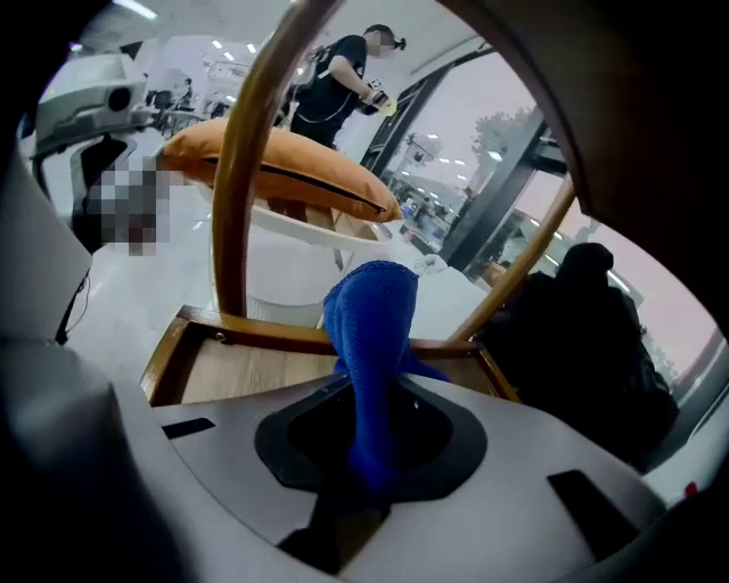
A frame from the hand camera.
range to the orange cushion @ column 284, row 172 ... 22.9 cm.
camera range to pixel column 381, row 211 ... 43.5 cm.
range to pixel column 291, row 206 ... 31.7 cm.
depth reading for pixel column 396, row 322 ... 9.7 cm.
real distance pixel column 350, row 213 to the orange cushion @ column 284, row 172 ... 19.5 cm.
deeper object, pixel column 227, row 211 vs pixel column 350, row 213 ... Pixel column 350, row 213.
